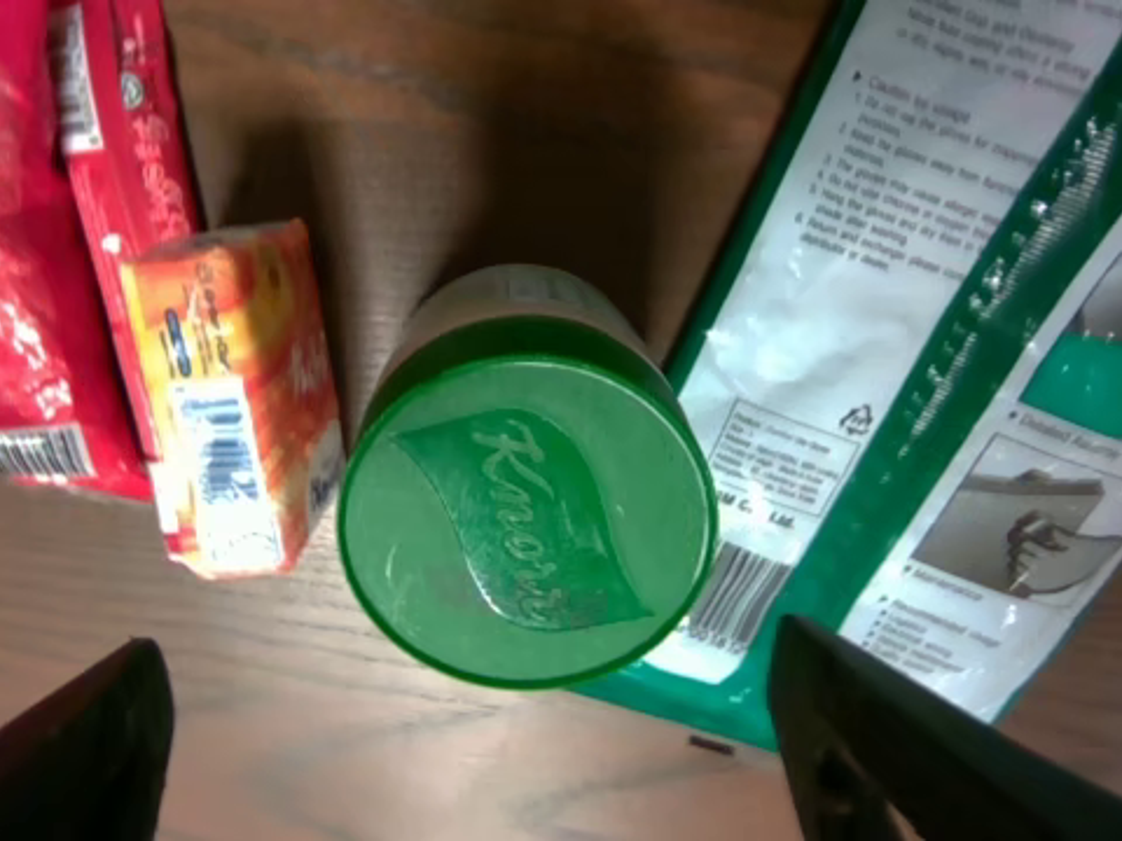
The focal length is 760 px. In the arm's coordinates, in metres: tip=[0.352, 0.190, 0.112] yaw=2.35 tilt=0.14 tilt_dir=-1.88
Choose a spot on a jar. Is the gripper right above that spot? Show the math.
Jar: at (529, 538)
Where the gripper would land: (460, 595)
Gap right in the picture ≈ 0.010 m
Gap up in the picture ≈ 0.010 m
Picture right, in the arm's axes = (cos(yaw), sin(yaw)) = (cos(2.35), sin(2.35)) = (-0.703, 0.711)
Picture up, in the arm's axes = (-sin(yaw), cos(yaw)) = (-0.711, -0.703)
Move = gap right * picture right + gap up * picture up = 0.010 * (-0.703, 0.711) + 0.010 * (-0.711, -0.703) = (-0.014, 0.000) m
New position = tip + move = (0.352, 0.190) + (-0.014, 0.000) = (0.338, 0.190) m
Length of the move = sqrt((-0.014)^2 + 0.000^2) = 0.014 m
Lined up (within 0.02 m)? 0.014 < 0.02, so yes
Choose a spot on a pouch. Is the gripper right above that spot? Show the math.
Pouch: at (926, 398)
Where the gripper would land: (460, 595)
Gap right in the picture ≈ 0.111 m
Gap up in the picture ≈ 0.010 m
Picture right, in the arm's axes = (cos(yaw), sin(yaw)) = (cos(2.35), sin(2.35)) = (-0.703, 0.711)
Picture up, in the arm's axes = (-sin(yaw), cos(yaw)) = (-0.711, -0.703)
Move = gap right * picture right + gap up * picture up = 0.111 * (-0.703, 0.711) + 0.010 * (-0.711, -0.703) = (-0.085, 0.072) m
New position = tip + move = (0.352, 0.190) + (-0.085, 0.072) = (0.267, 0.262) m
Length of the move = sqrt((-0.085)^2 + 0.072^2) = 0.111 m
Lined up (within 0.02 m)? 0.111 >= 0.02, so no
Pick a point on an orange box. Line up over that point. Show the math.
Orange box: at (244, 398)
Where the gripper would land: (460, 595)
Gap right in the picture ≈ -0.049 m
Gap up in the picture ≈ 0.017 m
Picture right, in the arm's axes = (cos(yaw), sin(yaw)) = (cos(2.35), sin(2.35)) = (-0.703, 0.711)
Picture up, in the arm's axes = (-sin(yaw), cos(yaw)) = (-0.711, -0.703)
Move = gap right * picture right + gap up * picture up = -0.049 * (-0.703, 0.711) + 0.017 * (-0.711, -0.703) = (0.022, -0.047) m
New position = tip + move = (0.352, 0.190) + (0.022, -0.047) = (0.374, 0.143) m
Length of the move = sqrt(0.022^2 + (-0.047)^2) = 0.052 m
Lined up to begin with (within 0.02 m)? 0.052 >= 0.02, so no
